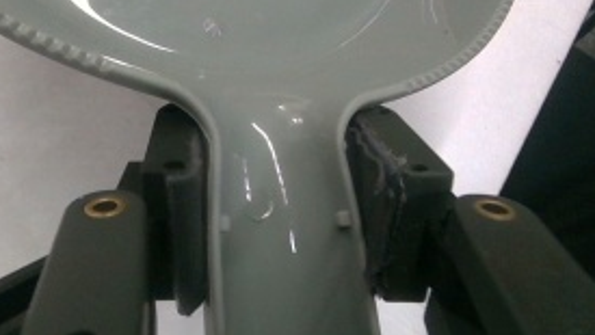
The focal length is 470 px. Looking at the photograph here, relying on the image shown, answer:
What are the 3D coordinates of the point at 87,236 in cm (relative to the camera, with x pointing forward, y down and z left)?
(6.7, 1.0, 3.2)

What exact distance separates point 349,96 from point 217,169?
3.8 centimetres

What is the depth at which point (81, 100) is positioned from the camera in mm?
169

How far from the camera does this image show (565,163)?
1.168 feet

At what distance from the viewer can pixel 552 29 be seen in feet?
0.844

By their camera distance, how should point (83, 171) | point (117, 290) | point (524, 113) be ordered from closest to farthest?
point (117, 290) → point (83, 171) → point (524, 113)

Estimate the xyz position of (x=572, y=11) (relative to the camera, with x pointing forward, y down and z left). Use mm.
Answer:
(267, -82, -143)

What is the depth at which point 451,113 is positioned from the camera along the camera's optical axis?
0.216m

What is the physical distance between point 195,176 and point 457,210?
0.045 m

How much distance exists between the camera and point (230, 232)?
0.298 ft

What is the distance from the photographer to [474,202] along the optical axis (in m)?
0.085

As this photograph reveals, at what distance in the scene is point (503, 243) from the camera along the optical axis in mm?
75

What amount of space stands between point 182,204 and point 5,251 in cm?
9.9

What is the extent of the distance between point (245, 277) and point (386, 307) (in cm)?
9.8

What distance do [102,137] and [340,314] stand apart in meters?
0.118

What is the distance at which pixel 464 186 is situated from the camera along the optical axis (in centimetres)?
20.2

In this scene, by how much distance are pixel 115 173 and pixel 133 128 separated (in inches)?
0.76

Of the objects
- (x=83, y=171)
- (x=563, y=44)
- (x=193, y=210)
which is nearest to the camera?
(x=193, y=210)

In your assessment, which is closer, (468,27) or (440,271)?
(440,271)

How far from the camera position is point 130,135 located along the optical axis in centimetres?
17.0

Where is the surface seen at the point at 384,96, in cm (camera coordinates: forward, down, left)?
(11.0, -1.6, -1.9)

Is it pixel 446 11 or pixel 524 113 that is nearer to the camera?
pixel 446 11

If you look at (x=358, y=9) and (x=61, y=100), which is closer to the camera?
(x=358, y=9)
